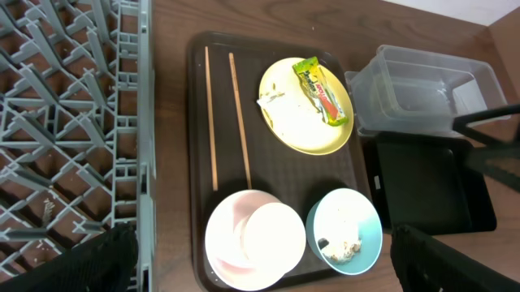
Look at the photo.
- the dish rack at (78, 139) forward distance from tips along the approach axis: 22.7cm
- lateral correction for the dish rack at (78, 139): left
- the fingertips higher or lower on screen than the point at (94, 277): higher
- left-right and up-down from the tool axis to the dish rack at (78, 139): left by 22.9cm and down by 6.3cm
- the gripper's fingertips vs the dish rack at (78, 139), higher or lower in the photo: lower
